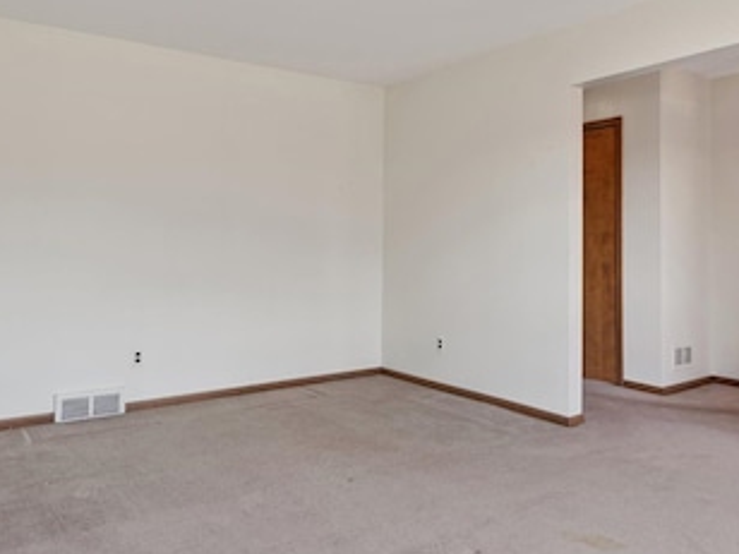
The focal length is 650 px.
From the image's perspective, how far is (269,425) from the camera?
4.14 metres

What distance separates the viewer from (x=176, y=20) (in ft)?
12.9

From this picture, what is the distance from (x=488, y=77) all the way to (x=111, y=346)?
3.17 metres

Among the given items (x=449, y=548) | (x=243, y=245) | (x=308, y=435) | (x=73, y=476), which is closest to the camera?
(x=449, y=548)

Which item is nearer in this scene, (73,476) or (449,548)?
(449,548)

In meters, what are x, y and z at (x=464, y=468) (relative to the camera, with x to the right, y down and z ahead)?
(0.48, 0.95, 3.33)

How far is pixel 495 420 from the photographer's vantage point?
13.7ft

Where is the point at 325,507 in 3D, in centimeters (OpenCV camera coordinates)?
(-18, 98, 289)

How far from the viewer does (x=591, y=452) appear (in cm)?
354

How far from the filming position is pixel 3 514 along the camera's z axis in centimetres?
283

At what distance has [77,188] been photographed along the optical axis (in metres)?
4.23

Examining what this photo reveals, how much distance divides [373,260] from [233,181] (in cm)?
142

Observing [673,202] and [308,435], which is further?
[673,202]

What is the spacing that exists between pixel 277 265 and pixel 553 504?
291 centimetres

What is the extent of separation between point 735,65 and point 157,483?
15.5ft

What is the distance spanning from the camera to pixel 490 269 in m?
4.56

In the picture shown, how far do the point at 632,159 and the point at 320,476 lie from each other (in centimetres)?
350

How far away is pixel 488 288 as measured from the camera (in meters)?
4.59

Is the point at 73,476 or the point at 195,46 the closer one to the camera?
the point at 73,476

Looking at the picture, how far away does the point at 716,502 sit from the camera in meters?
2.86

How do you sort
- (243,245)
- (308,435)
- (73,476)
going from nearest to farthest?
(73,476), (308,435), (243,245)

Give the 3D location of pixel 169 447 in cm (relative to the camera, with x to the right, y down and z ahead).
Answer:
(-110, 92, 371)

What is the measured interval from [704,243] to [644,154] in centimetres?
94
